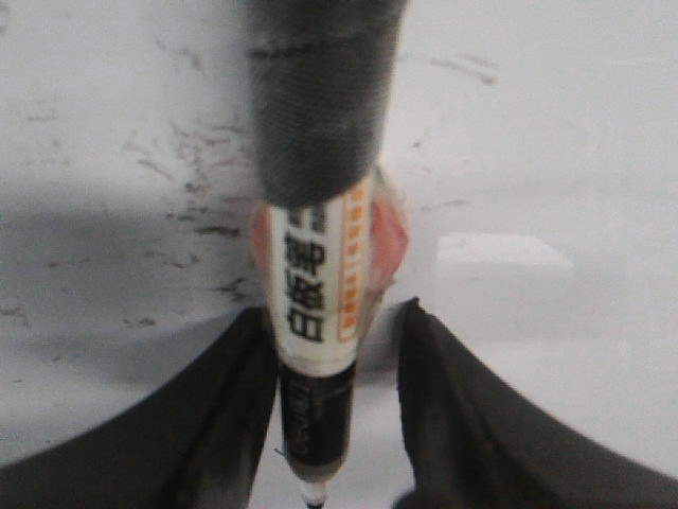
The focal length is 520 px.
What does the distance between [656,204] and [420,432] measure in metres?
0.06

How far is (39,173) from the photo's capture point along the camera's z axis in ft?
0.32

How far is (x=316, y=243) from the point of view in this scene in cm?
7.4

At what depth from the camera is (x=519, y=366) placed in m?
0.13

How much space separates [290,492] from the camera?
0.518 ft

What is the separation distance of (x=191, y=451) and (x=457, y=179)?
0.07 meters

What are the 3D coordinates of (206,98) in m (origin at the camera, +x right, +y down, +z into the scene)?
(-0.023, -0.023, 0.089)

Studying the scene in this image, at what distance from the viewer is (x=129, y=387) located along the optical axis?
0.432 ft

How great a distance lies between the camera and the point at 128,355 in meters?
0.12

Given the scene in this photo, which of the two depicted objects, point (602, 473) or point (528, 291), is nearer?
point (602, 473)

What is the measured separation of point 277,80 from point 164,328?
77 mm

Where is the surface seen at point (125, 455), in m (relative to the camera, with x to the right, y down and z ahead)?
(-0.027, 0.028, 0.066)

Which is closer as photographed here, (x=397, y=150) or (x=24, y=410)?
(x=397, y=150)

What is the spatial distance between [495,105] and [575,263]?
0.139ft

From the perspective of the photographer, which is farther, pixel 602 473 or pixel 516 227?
pixel 516 227

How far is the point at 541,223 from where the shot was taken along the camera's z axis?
105 mm

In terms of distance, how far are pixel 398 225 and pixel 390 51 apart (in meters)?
0.03

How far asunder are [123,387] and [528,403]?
0.323 feet

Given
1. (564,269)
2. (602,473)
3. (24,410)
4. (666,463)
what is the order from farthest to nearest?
(666,463), (24,410), (564,269), (602,473)

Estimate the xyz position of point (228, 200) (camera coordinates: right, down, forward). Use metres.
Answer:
(-0.022, -0.006, 0.101)

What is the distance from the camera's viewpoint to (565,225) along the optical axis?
0.11m

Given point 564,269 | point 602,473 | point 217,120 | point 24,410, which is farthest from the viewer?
point 24,410

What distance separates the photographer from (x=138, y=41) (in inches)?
3.28
